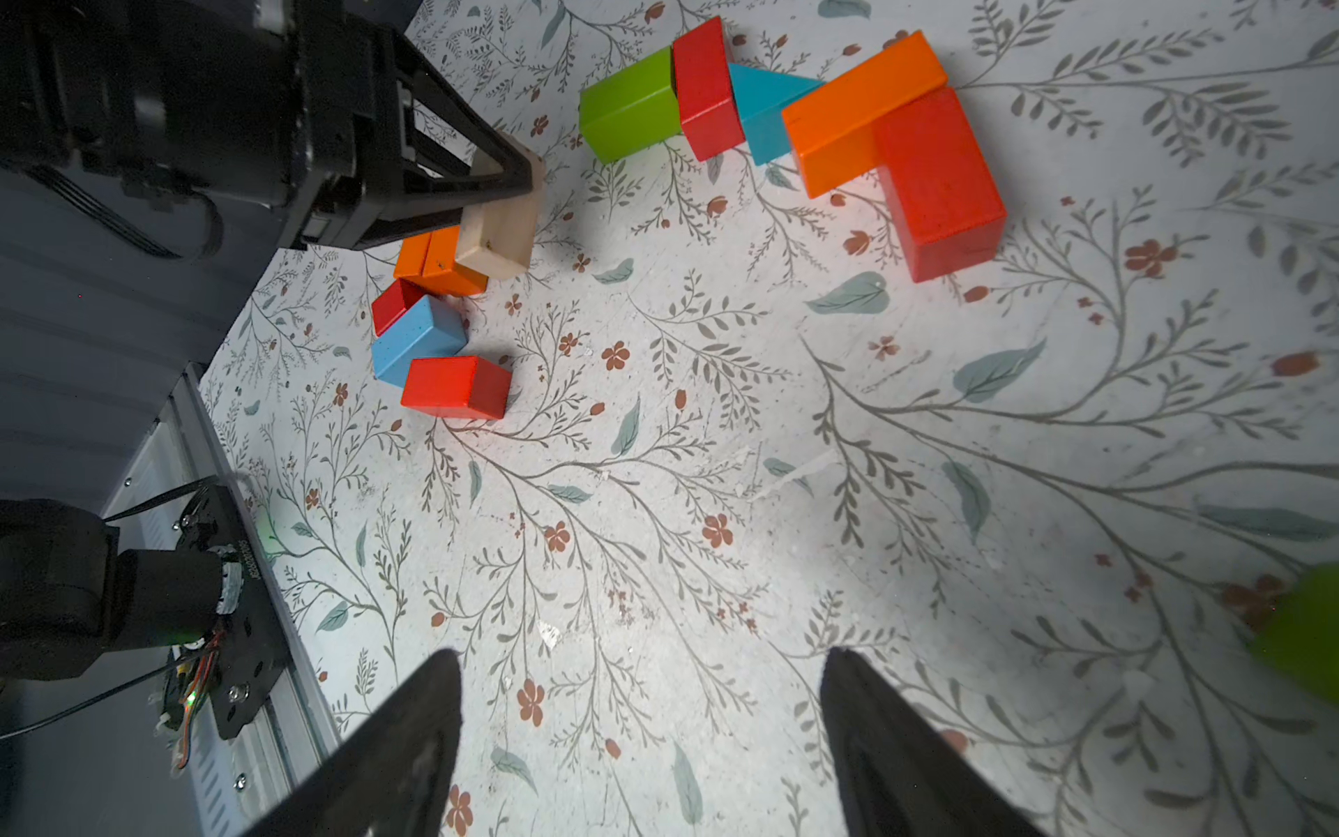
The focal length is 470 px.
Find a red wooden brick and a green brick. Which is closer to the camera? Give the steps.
Red wooden brick: pixel (946, 207), depth: about 17.3 cm
Green brick: pixel (630, 106), depth: about 26.4 cm
Comparison: 17.3 < 26.4
Closer: red wooden brick
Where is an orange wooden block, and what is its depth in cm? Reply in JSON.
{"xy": [830, 120], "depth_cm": 20.4}
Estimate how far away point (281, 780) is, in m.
0.29
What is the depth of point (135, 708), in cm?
39.2
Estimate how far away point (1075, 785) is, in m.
0.14
